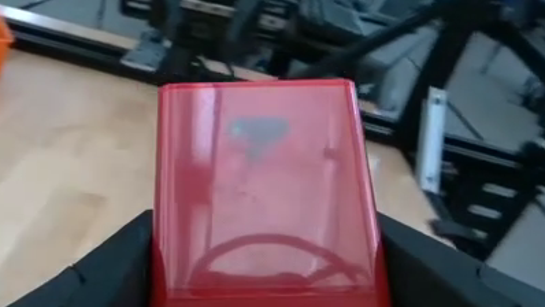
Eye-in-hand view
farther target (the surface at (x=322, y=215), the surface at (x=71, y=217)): The surface at (x=71, y=217)
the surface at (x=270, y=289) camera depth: 82 mm
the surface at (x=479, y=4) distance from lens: 621 mm
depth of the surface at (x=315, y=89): 101 mm
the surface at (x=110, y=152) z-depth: 467 mm
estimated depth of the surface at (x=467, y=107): 3872 mm
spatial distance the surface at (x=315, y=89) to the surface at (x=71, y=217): 332 mm
